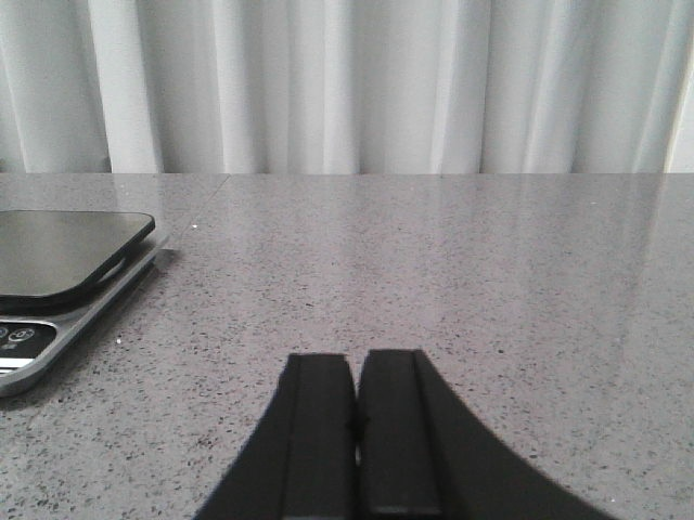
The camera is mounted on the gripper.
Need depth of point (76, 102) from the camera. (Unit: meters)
0.691 m
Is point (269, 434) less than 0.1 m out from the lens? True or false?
true
